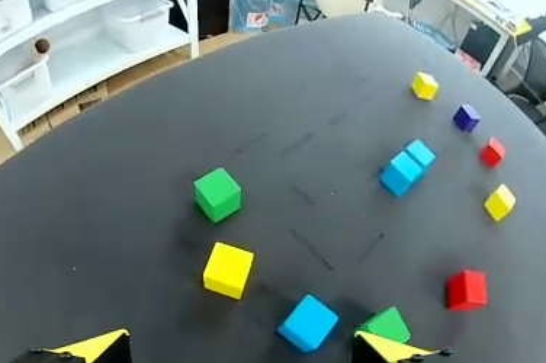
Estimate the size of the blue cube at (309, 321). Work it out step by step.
Physical size ≈ 3.6 cm
Edge pixels: (293, 343), (324, 304)
Apparent size = √((324 − 293)² + (343 − 304)²) = 50 px
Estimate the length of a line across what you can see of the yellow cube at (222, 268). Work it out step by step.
Physical size ≈ 3.1 cm
Edge pixels: (208, 263), (248, 277)
Apparent size = √((248 − 208)² + (277 − 263)²) = 42 px
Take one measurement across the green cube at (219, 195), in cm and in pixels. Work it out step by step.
Physical size ≈ 4.0 cm
Edge pixels: (206, 174), (230, 214)
Apparent size = √((230 − 206)² + (214 − 174)²) = 47 px
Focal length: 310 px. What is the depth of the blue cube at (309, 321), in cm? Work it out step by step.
Depth = focal length × physical size ÷ apparent size = 310 × 3.6 ÷ 50 = 22.3 cm
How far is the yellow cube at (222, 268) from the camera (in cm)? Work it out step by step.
Depth = focal length × physical size ÷ apparent size = 310 × 3.1 ÷ 42 = 22.9 cm
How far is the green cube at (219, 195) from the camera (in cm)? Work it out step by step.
Depth = focal length × physical size ÷ apparent size = 310 × 4.0 ÷ 47 = 26.4 cm
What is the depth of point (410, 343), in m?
0.224
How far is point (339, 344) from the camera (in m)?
0.224
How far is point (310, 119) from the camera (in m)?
0.346
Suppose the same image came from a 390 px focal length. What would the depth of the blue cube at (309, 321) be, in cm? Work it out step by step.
Depth = focal length × physical size ÷ apparent size = 390 × 3.6 ÷ 50 = 28.1 cm
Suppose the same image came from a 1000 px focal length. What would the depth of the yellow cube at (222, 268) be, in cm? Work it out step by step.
Depth = focal length × physical size ÷ apparent size = 1000 × 3.1 ÷ 42 = 73.8 cm
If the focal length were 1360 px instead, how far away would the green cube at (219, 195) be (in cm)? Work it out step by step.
Depth = focal length × physical size ÷ apparent size = 1360 × 4.0 ÷ 47 = 115.7 cm
